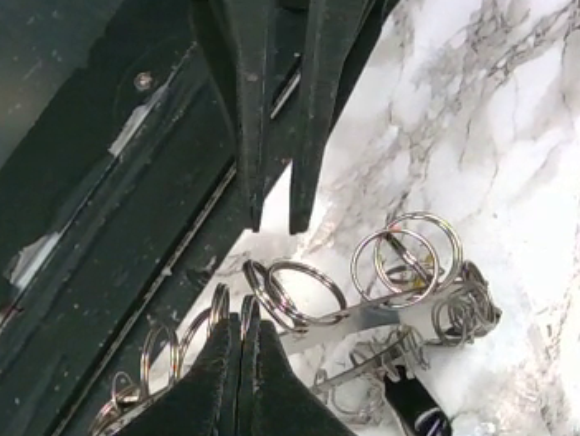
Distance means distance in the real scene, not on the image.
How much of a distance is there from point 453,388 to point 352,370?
0.167 feet

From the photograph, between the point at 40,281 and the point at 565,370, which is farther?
the point at 40,281

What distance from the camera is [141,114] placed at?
1.300ft

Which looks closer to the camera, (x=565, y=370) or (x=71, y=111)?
(x=565, y=370)

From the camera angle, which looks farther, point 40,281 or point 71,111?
point 71,111

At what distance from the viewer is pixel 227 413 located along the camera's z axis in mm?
91

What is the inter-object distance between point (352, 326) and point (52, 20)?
0.929ft

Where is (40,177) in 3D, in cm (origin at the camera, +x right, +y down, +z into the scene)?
(-15.3, -2.5, 39.4)

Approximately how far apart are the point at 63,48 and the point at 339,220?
215 mm

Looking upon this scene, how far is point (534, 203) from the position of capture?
0.347 metres

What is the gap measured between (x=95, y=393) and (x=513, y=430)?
0.220 m

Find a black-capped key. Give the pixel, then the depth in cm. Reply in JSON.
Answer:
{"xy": [415, 415], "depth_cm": 31.3}

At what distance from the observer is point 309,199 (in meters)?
0.165

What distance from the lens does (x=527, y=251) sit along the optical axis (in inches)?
13.37

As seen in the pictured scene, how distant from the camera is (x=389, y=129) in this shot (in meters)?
0.373

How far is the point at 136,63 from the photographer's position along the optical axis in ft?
1.341

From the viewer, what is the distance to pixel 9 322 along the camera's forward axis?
368mm

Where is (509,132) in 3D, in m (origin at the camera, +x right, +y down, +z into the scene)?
(0.121, -0.047, 0.362)
